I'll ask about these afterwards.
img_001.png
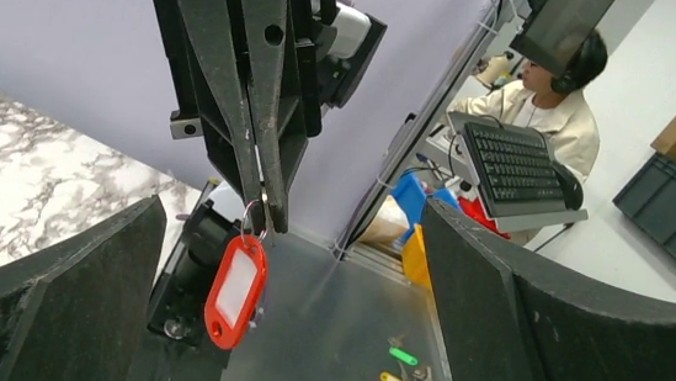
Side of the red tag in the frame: left.
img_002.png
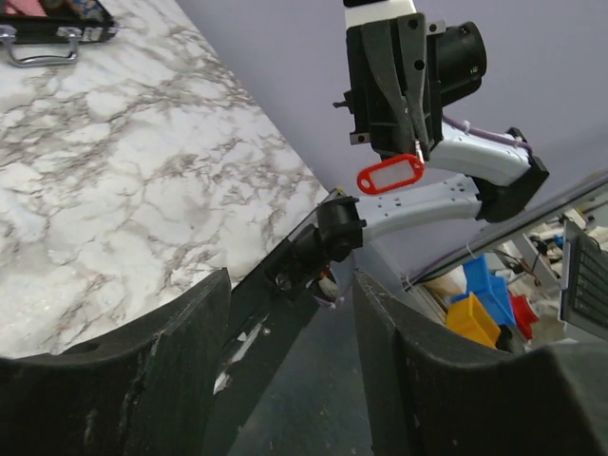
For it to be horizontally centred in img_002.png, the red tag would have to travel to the left.
